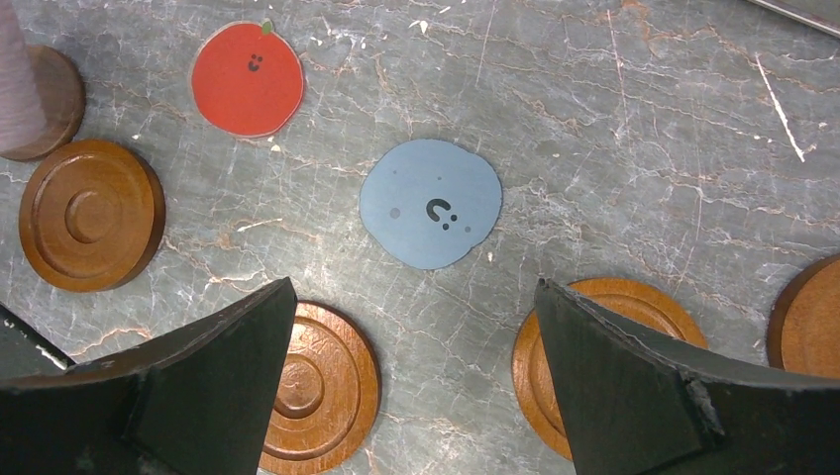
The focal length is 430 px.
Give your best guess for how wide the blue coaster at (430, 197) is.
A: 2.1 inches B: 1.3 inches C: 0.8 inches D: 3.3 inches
D: 3.3 inches

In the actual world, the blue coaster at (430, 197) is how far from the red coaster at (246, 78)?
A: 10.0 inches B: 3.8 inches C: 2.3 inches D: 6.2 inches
D: 6.2 inches

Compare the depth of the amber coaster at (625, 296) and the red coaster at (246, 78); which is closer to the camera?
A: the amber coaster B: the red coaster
A: the amber coaster

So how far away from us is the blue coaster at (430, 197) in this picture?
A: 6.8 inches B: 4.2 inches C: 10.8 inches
C: 10.8 inches

